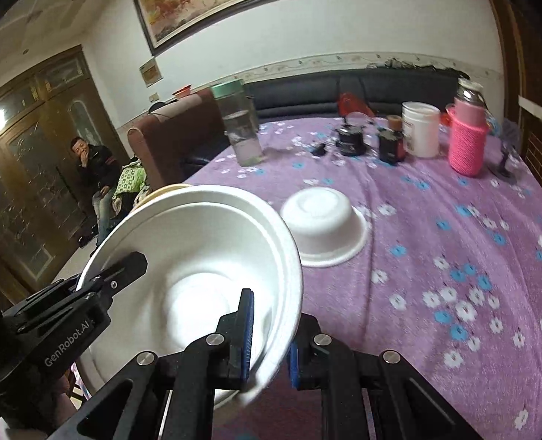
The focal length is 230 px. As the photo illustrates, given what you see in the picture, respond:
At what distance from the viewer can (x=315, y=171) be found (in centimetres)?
44.0

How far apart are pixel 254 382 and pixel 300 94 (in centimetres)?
163.6

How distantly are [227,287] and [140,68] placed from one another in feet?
9.459

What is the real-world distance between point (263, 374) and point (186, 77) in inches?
96.64

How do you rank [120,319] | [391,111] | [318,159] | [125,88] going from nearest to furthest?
[120,319] → [318,159] → [391,111] → [125,88]

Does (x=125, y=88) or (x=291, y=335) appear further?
(x=125, y=88)

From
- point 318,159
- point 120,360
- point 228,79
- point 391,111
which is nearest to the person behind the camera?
point 120,360

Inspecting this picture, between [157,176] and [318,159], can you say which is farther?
[157,176]

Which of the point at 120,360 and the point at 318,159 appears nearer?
the point at 120,360

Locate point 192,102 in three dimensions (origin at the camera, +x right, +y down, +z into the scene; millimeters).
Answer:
(-556, -861, 1428)

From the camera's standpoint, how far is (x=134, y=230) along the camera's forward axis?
0.500 ft

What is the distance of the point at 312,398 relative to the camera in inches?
5.93

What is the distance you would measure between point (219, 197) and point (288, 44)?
5.929 ft

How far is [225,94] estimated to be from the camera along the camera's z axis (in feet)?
1.420

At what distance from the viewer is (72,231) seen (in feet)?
7.150

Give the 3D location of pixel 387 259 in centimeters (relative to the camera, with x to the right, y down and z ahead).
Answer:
(14.1, 4.6, 24.5)

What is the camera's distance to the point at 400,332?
176 millimetres

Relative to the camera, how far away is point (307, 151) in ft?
1.713

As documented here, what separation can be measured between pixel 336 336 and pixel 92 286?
206mm

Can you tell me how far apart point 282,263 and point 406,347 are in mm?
167

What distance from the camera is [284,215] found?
0.293m

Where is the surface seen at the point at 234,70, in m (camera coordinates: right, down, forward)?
(-0.306, -1.316, 1.654)

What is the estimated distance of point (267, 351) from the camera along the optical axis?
76 mm
